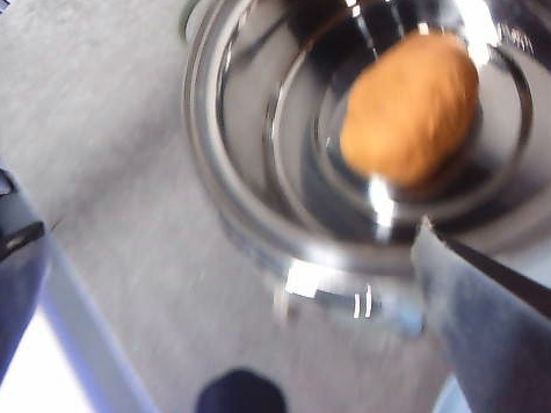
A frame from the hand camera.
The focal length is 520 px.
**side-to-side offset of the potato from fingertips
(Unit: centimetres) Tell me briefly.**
The left/right gap between the gripper fingers and the potato measures 9.5 cm right.

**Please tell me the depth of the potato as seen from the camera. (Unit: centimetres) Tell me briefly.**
Seen from the camera, the potato lies at a depth of 27.6 cm.

